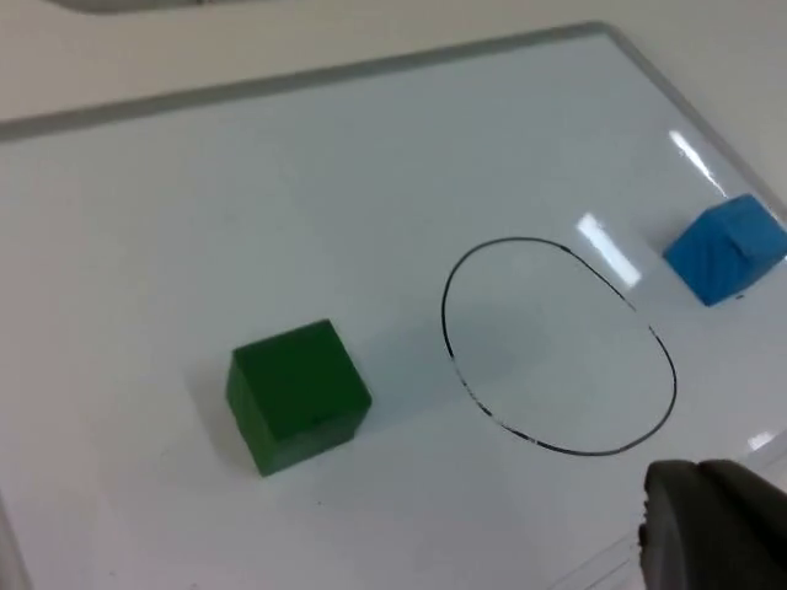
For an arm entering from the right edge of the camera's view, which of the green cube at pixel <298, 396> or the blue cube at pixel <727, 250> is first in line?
the blue cube
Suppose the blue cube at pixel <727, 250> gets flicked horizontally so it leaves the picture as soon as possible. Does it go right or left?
right
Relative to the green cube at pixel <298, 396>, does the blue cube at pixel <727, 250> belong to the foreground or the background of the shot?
the background
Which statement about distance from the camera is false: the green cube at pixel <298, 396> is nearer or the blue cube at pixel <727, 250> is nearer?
the blue cube is nearer
